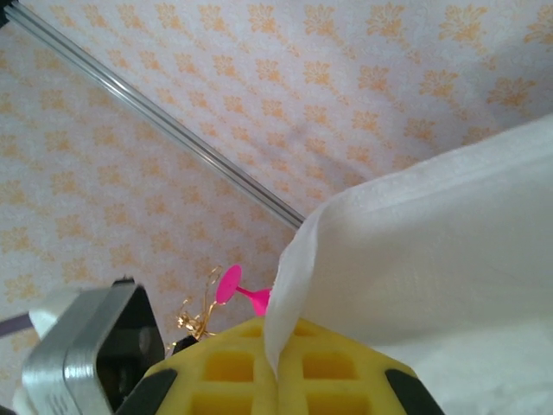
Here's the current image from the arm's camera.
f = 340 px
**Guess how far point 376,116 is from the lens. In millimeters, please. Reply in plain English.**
Roughly 591 mm.

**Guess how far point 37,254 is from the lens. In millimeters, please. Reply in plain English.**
Roughly 673 mm.

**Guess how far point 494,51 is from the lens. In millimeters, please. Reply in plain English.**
Roughly 425 mm.

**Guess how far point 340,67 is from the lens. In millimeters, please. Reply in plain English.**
Roughly 538 mm.

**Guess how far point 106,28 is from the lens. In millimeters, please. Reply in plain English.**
Roughly 678 mm.

